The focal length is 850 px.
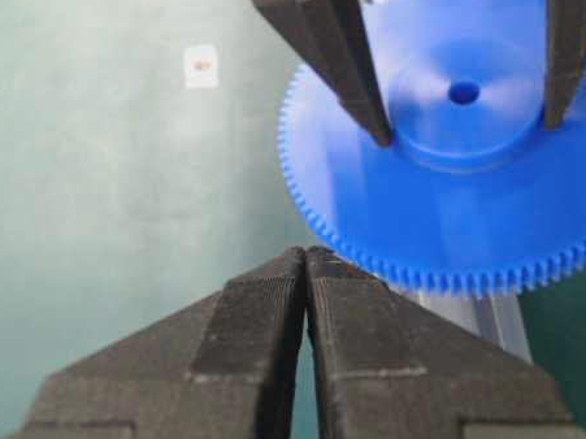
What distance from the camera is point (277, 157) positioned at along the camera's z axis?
1.465 ft

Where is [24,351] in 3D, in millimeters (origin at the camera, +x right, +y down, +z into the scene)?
(-127, 62, 402)

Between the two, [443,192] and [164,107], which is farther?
[164,107]

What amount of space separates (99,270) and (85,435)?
350mm

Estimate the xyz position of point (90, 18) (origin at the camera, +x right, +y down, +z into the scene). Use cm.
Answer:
(-12.3, -12.2, 52.4)

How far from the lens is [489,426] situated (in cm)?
8.1

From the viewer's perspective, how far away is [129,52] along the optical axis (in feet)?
1.652

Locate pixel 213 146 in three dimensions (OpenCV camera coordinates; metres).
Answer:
(-0.042, -0.039, 0.457)

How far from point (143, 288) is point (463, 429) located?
344mm

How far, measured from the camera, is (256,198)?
1.426 feet

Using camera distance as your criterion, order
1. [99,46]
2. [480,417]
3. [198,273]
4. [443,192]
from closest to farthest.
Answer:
[480,417] < [443,192] < [198,273] < [99,46]

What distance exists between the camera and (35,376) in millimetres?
394

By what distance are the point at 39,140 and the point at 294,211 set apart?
154 mm

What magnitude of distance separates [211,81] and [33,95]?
0.104m

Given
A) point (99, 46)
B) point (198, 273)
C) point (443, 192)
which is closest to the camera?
point (443, 192)

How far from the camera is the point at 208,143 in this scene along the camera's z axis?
1.504ft

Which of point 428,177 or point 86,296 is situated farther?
point 86,296

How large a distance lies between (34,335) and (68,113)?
13.9 centimetres

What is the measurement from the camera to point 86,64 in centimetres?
50.3

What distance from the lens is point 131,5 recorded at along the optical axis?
526 millimetres

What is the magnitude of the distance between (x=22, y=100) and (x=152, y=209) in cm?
11.7

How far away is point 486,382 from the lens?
8.8 cm

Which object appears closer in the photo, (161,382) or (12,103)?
(161,382)
